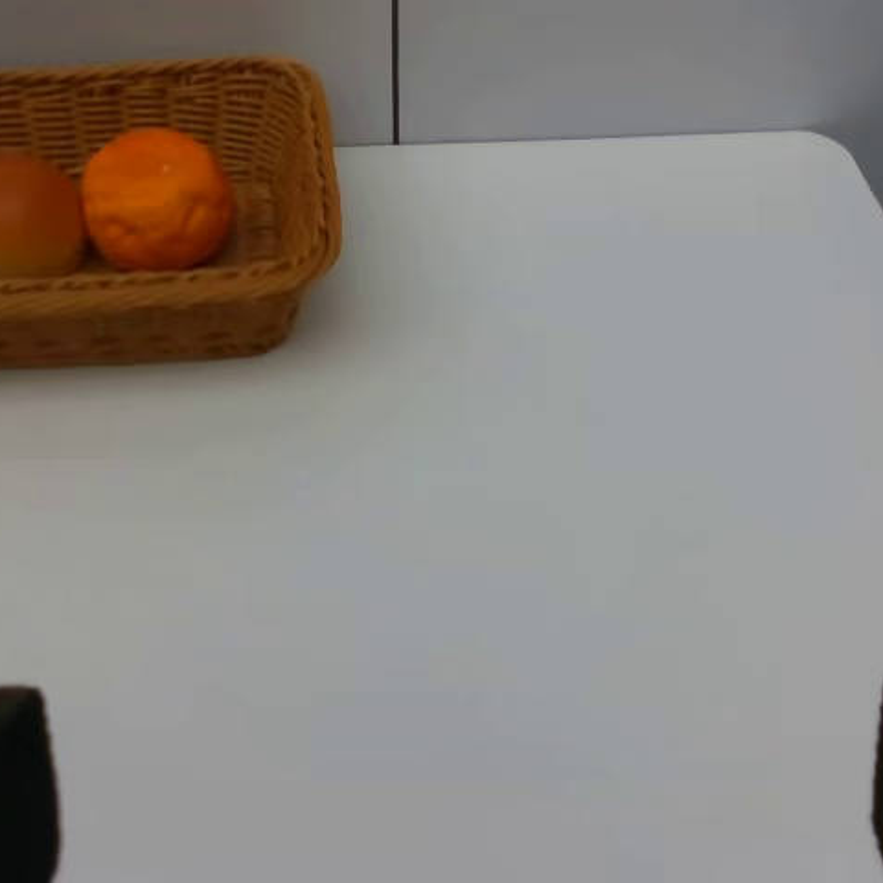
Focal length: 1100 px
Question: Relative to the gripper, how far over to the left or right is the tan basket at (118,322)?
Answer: 0.141 m to the left, approximately.

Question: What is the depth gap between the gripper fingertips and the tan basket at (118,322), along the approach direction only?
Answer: That'd be 0.381 m.

